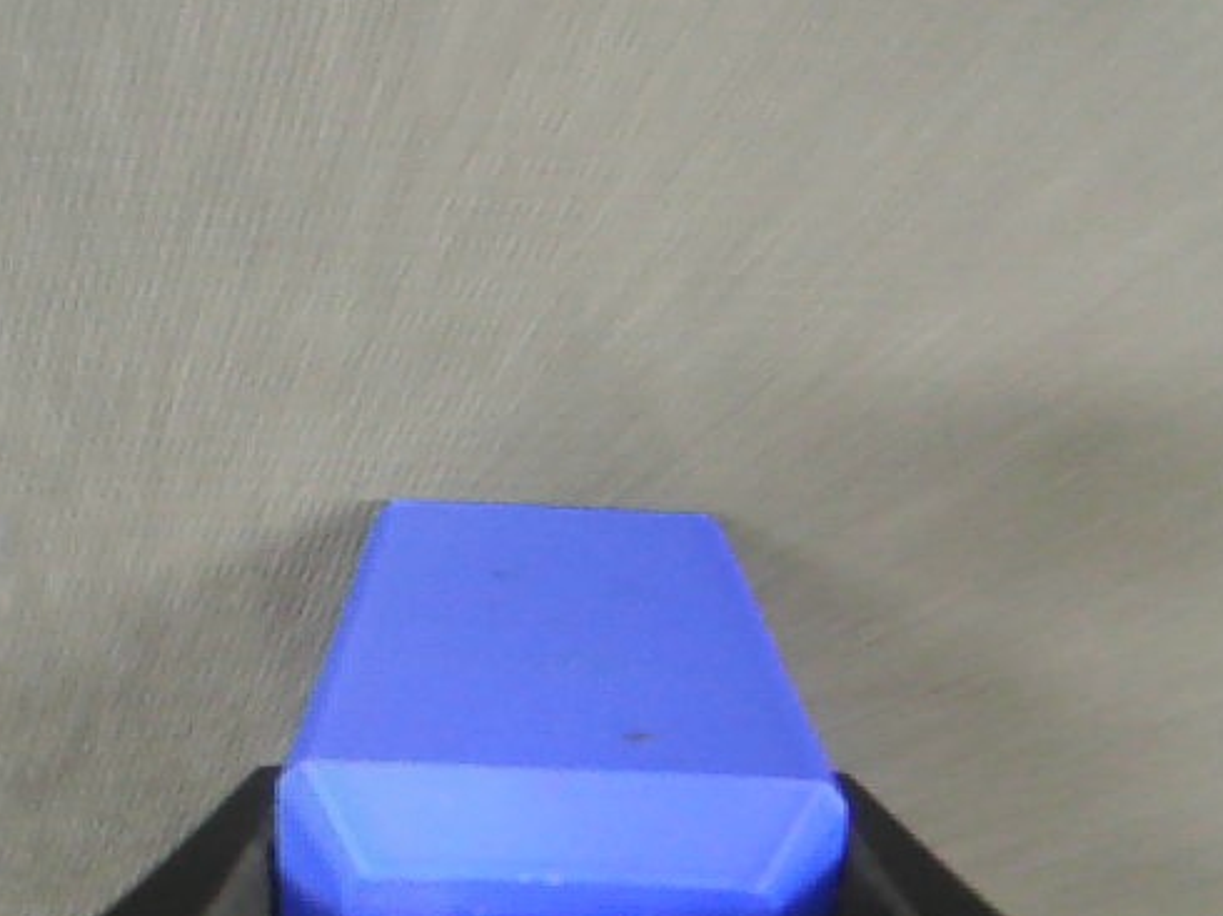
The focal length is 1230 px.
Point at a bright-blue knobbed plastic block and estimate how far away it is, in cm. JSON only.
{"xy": [562, 819], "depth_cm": 9.5}
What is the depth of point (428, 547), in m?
0.158
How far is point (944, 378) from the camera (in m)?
0.184
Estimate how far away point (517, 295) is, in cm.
17.9
